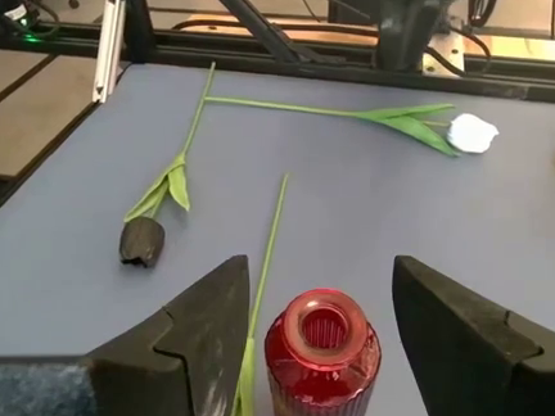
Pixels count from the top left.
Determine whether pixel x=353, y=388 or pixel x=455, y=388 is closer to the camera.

pixel x=455, y=388

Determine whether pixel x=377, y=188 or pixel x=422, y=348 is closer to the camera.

pixel x=422, y=348

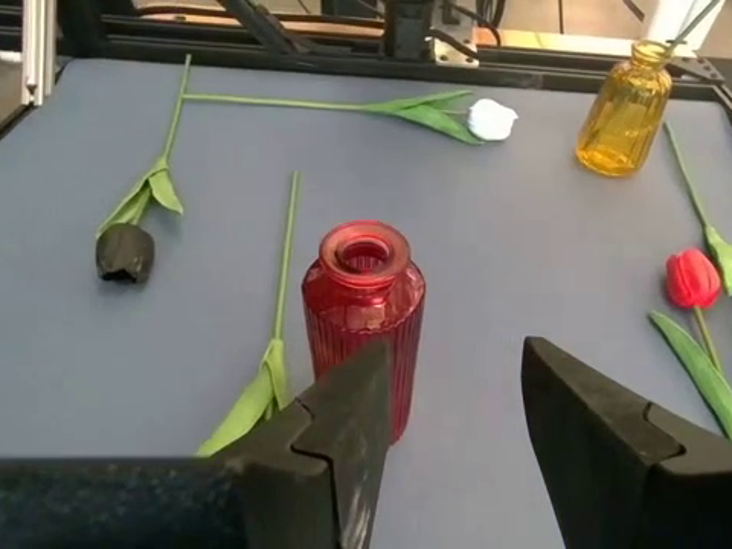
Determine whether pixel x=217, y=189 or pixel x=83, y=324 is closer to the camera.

pixel x=83, y=324

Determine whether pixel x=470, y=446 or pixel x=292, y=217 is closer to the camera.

pixel x=470, y=446

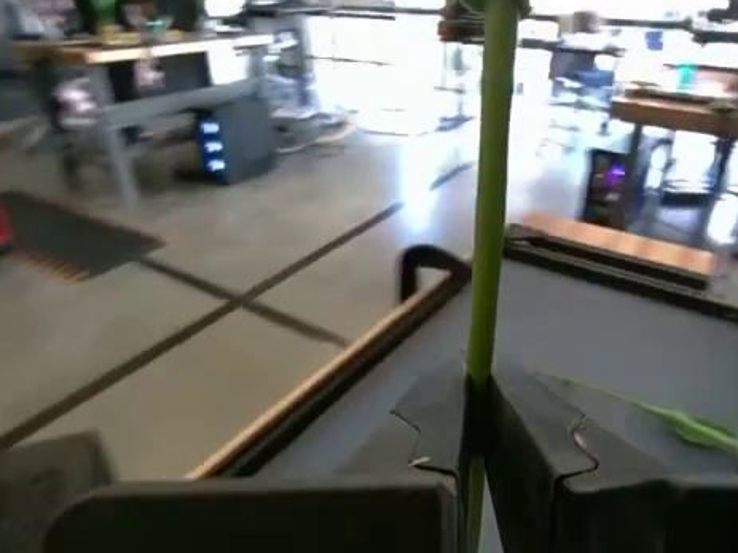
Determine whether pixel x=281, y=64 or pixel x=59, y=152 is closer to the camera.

pixel x=59, y=152

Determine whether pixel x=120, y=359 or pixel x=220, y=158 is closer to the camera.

pixel x=120, y=359

